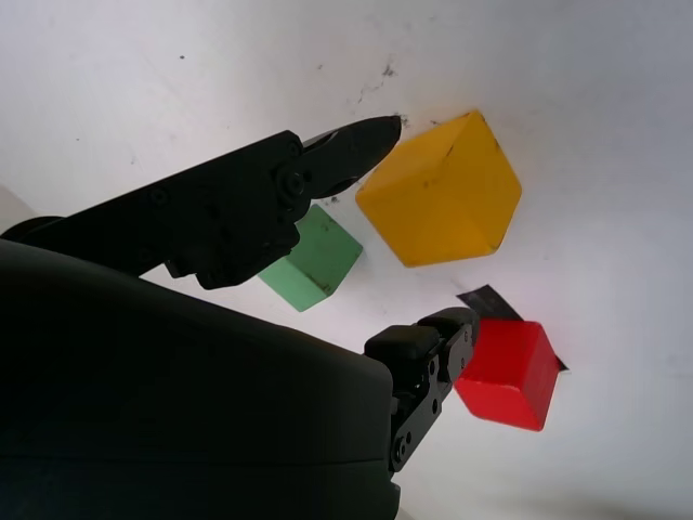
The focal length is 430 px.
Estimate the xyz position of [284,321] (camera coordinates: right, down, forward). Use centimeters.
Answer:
(-7.8, 6.5, 46.2)

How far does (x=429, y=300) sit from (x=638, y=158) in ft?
0.532

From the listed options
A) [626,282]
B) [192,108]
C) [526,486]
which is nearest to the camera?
[626,282]

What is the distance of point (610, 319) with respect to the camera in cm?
23.0

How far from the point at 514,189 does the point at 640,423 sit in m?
0.197

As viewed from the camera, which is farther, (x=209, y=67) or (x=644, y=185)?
(x=209, y=67)

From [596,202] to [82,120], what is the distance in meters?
0.413

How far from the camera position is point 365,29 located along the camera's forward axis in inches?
7.31

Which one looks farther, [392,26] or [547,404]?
[547,404]

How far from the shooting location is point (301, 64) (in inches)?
8.46

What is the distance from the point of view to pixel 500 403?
9.87 inches

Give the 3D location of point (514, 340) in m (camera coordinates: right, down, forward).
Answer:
(0.096, 0.048, 0.257)

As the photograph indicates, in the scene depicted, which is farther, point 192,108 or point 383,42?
point 192,108

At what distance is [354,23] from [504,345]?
0.638 feet

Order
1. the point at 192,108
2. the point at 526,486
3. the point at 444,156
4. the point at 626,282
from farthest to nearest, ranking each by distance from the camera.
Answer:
the point at 526,486 → the point at 192,108 → the point at 626,282 → the point at 444,156

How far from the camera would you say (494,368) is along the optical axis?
0.815 feet

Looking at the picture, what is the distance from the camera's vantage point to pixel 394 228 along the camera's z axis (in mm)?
188

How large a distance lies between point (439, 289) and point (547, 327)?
71 millimetres

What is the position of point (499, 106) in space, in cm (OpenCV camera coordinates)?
(6.1, -6.6, 18.0)

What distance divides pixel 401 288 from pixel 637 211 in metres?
0.160

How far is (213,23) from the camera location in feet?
0.739

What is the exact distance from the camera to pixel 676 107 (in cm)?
14.9

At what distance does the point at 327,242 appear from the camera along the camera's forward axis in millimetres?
282
